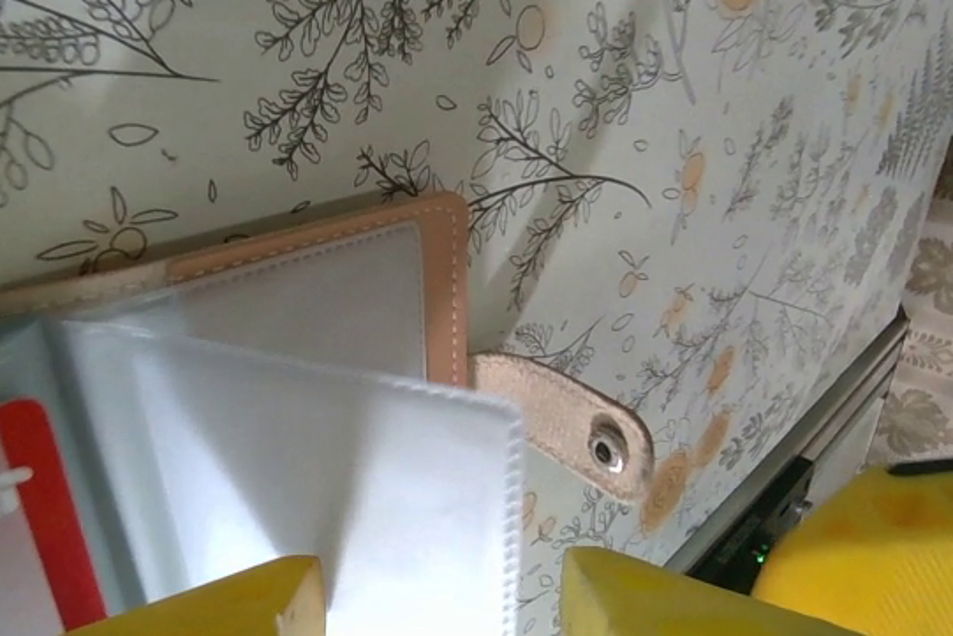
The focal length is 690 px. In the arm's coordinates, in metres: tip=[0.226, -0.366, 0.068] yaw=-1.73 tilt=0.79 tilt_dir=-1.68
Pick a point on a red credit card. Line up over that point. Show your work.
Red credit card: at (29, 492)
Where the gripper would land: (443, 585)
Error right in the picture: about -0.038 m
Error up in the picture: about 0.017 m
Picture right, in the arm's axes = (cos(yaw), sin(yaw)) = (cos(-1.73), sin(-1.73)) = (-0.159, -0.987)
Picture up, in the arm's axes = (-sin(yaw), cos(yaw)) = (0.987, -0.159)
Move = error right * picture right + error up * picture up = -0.038 * (-0.159, -0.987) + 0.017 * (0.987, -0.159) = (0.023, 0.035) m
Target = tip + move = (0.226, -0.366) + (0.023, 0.035) = (0.249, -0.331) m
Length of the move = sqrt(0.023^2 + 0.035^2) = 0.042 m
Lined up before the move (within 0.02 m)? 0.042 >= 0.02, so no
